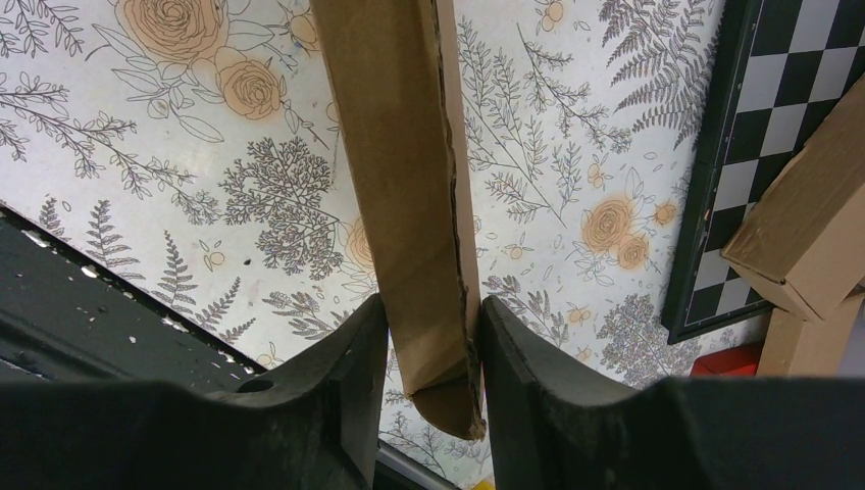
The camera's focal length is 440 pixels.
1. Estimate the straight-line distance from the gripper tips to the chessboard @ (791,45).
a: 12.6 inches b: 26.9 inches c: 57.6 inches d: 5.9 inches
a
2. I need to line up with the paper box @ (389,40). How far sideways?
0.4 inches left
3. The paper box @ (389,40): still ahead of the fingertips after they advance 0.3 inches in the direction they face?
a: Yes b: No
a
